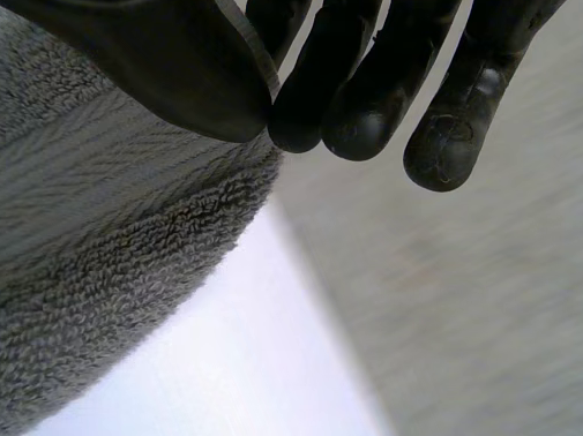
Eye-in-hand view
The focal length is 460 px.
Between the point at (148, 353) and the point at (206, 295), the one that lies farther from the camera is the point at (206, 295).
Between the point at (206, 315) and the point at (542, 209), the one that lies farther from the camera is the point at (542, 209).
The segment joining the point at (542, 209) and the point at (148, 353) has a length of 440 millimetres.
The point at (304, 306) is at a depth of 562 millimetres.
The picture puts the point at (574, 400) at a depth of 539 millimetres.
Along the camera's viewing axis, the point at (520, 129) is 502 millimetres out.
